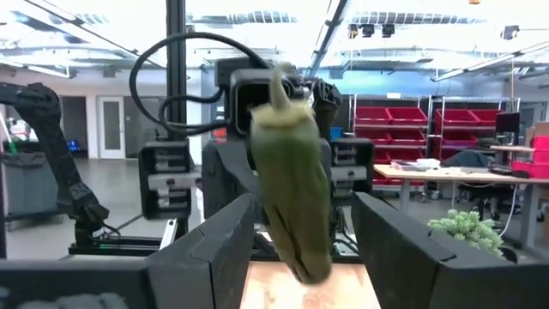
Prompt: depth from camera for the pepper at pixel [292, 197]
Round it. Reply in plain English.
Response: Along the camera's viewing axis, the pepper at pixel [292, 197] is 4 inches out.

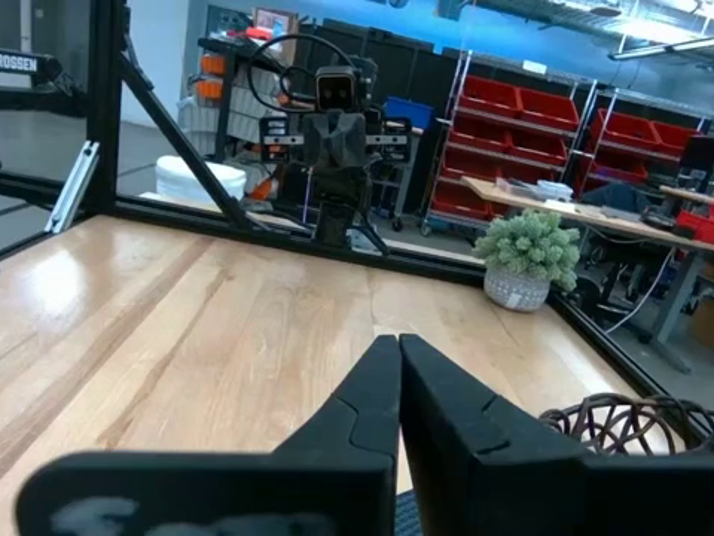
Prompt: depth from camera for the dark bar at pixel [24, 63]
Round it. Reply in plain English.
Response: Along the camera's viewing axis, the dark bar at pixel [24, 63] is 26 inches out.

